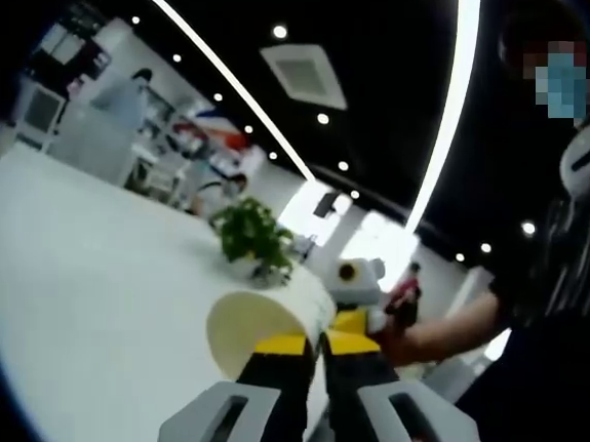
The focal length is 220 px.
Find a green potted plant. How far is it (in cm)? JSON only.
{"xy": [252, 237], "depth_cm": 76.6}
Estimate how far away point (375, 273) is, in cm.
27.7
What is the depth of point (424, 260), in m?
4.933
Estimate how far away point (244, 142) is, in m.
5.652
